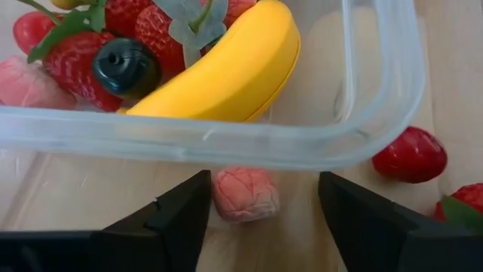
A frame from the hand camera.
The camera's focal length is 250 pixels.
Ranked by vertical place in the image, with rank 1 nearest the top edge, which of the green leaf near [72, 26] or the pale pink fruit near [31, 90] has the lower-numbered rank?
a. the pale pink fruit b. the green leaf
b. the green leaf
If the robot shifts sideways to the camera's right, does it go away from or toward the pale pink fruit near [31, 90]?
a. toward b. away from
b. away from
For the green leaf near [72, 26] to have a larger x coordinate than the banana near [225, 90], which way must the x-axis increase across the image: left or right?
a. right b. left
b. left
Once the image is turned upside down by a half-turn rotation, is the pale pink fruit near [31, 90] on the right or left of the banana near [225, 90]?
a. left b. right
b. right
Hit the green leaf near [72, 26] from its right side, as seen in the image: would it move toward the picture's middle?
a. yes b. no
b. no
